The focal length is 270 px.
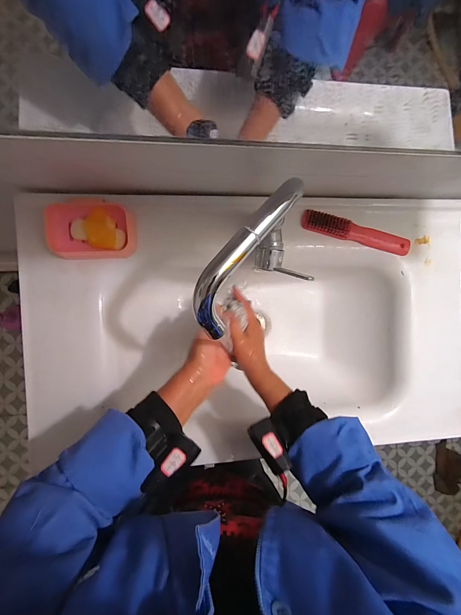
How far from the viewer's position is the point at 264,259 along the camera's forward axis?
44.7 cm

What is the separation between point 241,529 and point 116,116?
0.63 meters

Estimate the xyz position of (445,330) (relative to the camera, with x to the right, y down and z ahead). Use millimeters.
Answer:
(424, 46, 519)

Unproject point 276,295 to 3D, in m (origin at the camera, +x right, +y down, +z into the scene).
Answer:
(0.108, -0.025, 0.628)

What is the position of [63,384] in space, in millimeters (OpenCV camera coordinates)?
(-277, 130, 464)

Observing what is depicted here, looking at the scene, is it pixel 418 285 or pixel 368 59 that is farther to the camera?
pixel 368 59

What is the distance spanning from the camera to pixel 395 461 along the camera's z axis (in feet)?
4.06

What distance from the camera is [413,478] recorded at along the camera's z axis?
1.26 metres

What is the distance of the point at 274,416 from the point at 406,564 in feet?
0.67

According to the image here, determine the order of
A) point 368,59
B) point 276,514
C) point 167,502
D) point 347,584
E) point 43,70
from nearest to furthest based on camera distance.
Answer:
point 347,584, point 276,514, point 167,502, point 43,70, point 368,59

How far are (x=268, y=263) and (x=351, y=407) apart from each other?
32.9cm

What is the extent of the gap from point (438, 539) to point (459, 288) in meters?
0.45

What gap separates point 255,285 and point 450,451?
4.668ft

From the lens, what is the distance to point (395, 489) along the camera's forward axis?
0.27m

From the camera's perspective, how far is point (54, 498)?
0.849 feet

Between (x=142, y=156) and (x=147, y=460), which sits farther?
(x=142, y=156)

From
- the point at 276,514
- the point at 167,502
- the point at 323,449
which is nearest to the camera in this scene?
the point at 276,514

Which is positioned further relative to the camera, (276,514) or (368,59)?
(368,59)

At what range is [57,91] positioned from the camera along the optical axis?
18.89 inches

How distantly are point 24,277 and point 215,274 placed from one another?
359 mm

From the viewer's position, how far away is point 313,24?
35.9 cm

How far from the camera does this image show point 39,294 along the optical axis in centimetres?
45.2

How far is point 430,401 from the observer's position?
0.52m
